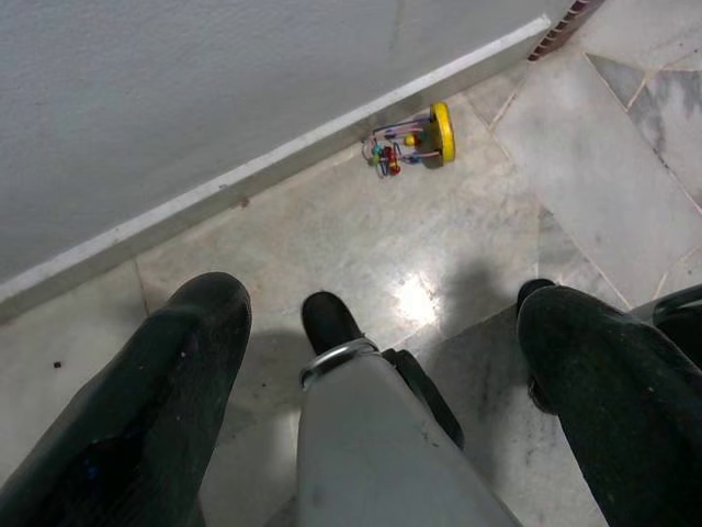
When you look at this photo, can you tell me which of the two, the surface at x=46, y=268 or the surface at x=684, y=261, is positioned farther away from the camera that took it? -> surface at x=684, y=261
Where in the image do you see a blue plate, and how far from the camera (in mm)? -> not in frame
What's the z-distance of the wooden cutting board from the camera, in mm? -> not visible
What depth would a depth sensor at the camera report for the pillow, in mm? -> not found
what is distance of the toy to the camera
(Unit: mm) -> 675
